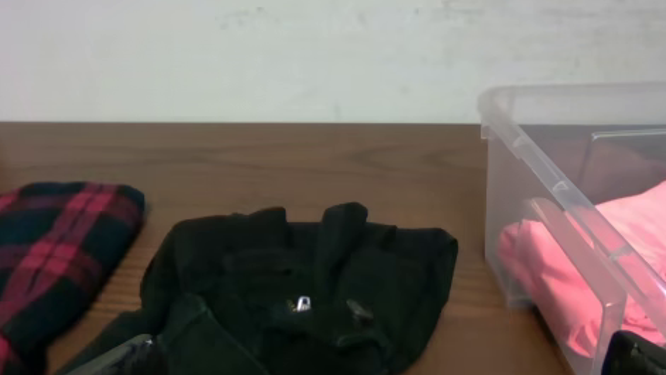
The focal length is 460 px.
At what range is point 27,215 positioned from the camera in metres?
0.378

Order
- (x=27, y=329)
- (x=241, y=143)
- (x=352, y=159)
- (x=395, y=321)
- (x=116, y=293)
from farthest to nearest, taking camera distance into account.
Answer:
(x=241, y=143)
(x=352, y=159)
(x=116, y=293)
(x=27, y=329)
(x=395, y=321)

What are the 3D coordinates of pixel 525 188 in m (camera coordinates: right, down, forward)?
(0.112, 0.001, 0.258)

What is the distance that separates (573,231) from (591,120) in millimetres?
157

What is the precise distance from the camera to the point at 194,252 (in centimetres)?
27.9

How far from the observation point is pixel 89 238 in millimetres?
363

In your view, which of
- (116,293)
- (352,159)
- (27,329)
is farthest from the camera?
(352,159)

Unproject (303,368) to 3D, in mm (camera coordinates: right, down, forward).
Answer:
(-13, 82, 208)

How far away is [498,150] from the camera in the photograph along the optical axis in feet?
0.937

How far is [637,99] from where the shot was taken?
12.14 inches

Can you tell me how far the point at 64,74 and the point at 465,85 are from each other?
511 millimetres

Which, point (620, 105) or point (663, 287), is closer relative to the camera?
point (663, 287)

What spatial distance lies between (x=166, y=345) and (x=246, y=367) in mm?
46

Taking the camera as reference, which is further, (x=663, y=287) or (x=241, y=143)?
(x=241, y=143)

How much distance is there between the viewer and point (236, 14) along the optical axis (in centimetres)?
55.8

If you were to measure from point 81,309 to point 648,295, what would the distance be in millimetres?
340

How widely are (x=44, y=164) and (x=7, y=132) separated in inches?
5.19

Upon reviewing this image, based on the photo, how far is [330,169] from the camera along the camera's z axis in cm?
50.2

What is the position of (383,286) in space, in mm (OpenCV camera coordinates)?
(31, 60, 274)

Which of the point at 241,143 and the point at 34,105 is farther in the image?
the point at 34,105

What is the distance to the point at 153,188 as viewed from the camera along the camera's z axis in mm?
482

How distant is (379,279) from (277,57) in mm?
382

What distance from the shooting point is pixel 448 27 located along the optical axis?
53.7cm
